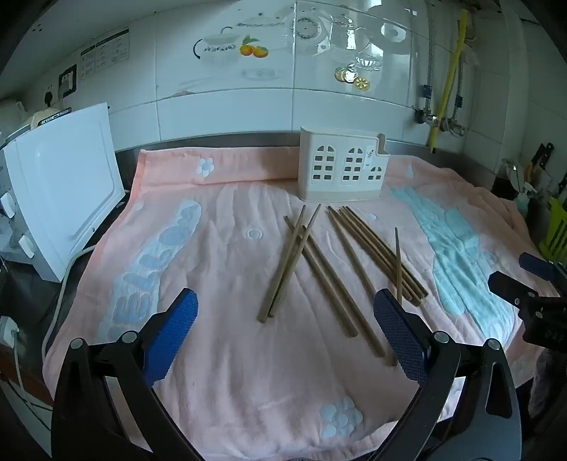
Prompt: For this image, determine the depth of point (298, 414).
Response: 5.5 inches

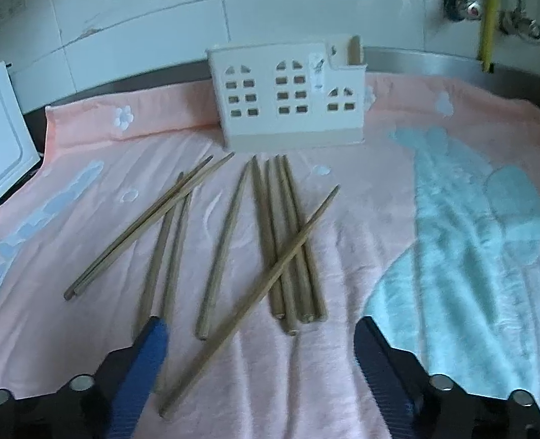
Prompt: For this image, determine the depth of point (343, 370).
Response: 6.4 inches

